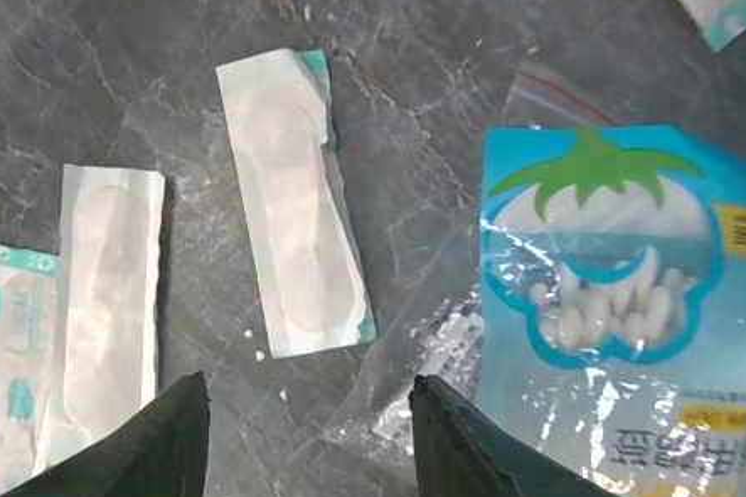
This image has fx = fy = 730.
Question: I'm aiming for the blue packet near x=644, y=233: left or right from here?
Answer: Right

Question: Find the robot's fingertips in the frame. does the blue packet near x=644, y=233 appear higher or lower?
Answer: Higher

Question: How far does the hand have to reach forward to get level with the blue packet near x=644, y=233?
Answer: Around 4.9 centimetres

